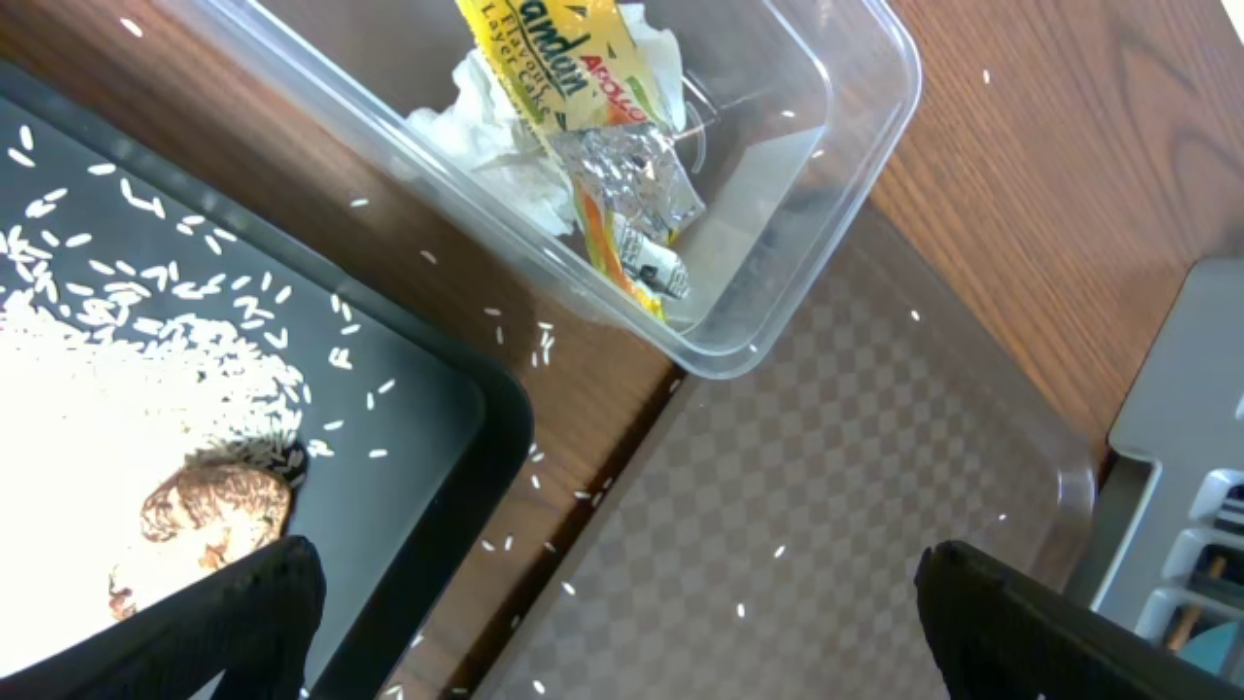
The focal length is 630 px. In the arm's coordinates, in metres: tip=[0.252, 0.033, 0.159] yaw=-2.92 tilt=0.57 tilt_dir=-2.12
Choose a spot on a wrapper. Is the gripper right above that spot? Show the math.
Wrapper: at (632, 195)
Spot straight below the gripper: (447, 411)
Gap right in the image ≈ 0.061 m
Gap up in the image ≈ 0.083 m
Image right, in the arm's axes = (cos(yaw), sin(yaw)) = (cos(-2.92), sin(-2.92)) = (-0.976, -0.220)
Image up, in the arm's axes = (-sin(yaw), cos(yaw)) = (0.220, -0.976)
Move = gap right · image right + gap up · image up = 0.061 · (-0.976, -0.220) + 0.083 · (0.220, -0.976) = (-0.041, -0.094) m
Goal = tip + move = (0.252, 0.033) + (-0.041, -0.094) = (0.211, -0.061) m
Length of the move = √((-0.041)² + (-0.094)²) = 0.103 m
Lined up (within 0.02 m)? 0.103 ≥ 0.02, so no
